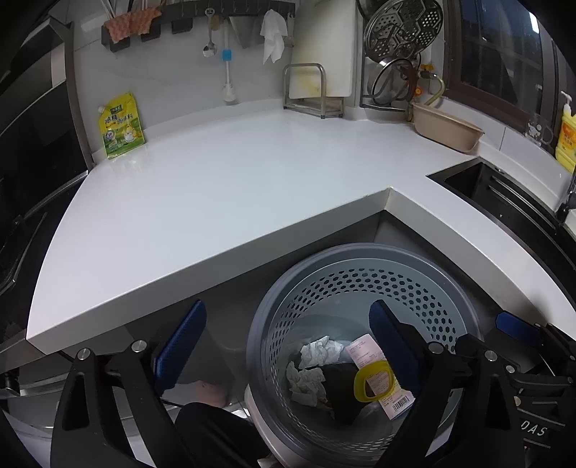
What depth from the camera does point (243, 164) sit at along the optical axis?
1.013 ft

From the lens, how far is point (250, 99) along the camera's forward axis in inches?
24.54

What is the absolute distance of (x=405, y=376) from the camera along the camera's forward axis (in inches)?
2.60

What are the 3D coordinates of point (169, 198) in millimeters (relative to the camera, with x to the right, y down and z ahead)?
(-150, -54, 249)

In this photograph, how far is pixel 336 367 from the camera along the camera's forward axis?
1.139ft

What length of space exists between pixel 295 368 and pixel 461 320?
10.32 inches

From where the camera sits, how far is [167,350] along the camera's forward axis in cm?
6.6

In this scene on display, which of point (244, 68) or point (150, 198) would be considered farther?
point (244, 68)

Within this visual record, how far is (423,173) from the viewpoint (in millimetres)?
297

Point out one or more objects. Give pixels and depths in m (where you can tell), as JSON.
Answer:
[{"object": "yellow-green pouch", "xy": [121, 126], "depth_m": 0.431}, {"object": "dark sink", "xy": [503, 194]}, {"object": "beige basin", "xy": [446, 126], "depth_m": 0.400}]

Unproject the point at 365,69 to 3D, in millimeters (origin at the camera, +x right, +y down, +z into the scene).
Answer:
(222, -492, 465)

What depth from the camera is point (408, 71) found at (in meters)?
0.397

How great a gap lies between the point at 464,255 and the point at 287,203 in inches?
8.35

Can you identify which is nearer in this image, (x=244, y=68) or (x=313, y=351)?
(x=313, y=351)

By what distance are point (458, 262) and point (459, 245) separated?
0.071 ft

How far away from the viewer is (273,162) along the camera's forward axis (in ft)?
1.023

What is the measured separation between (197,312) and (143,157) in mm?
470

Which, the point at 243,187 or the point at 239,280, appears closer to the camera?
the point at 239,280
